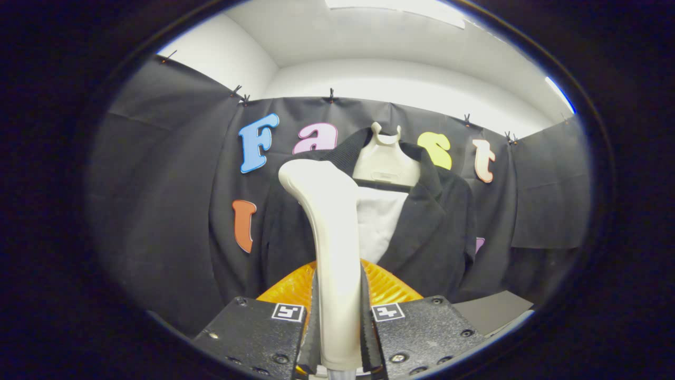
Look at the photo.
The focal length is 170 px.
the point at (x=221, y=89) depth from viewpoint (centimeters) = 62
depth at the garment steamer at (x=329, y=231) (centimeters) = 12
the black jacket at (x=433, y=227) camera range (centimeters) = 23
